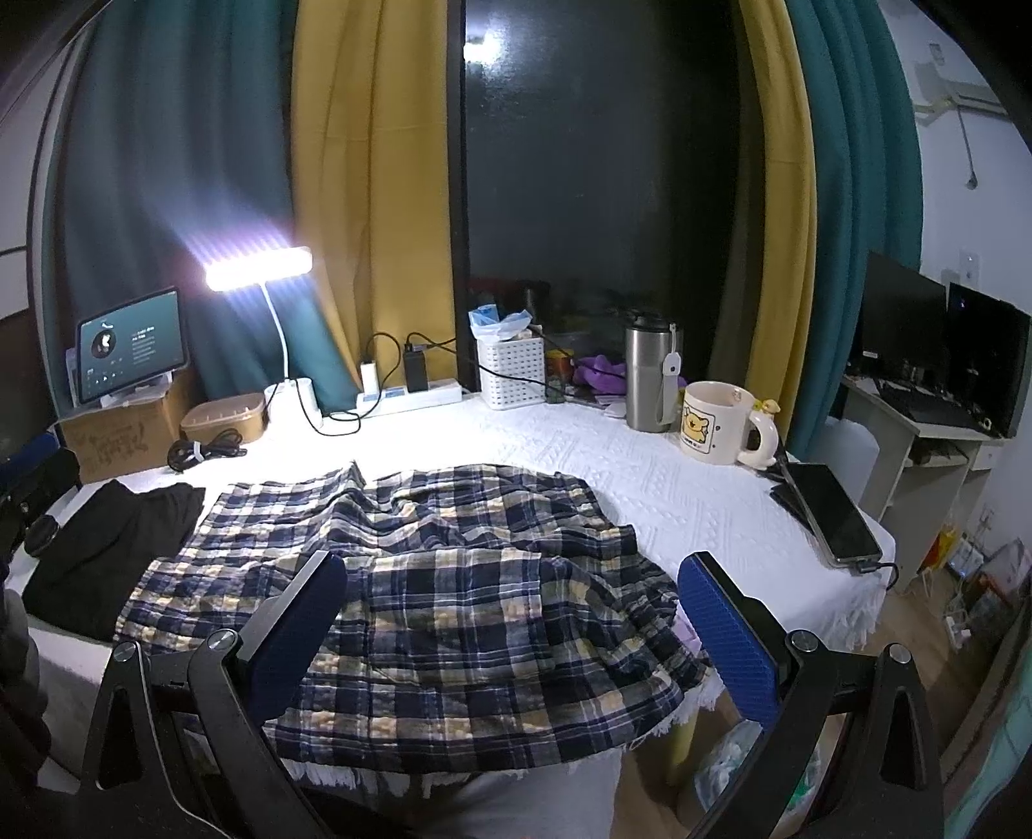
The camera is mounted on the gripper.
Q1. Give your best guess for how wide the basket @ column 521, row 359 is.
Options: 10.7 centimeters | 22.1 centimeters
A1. 10.7 centimeters

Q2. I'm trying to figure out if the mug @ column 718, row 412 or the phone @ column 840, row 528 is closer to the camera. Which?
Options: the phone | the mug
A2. the phone

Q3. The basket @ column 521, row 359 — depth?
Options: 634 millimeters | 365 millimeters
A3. 634 millimeters

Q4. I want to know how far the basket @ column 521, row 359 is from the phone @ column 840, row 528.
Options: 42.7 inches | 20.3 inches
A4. 20.3 inches

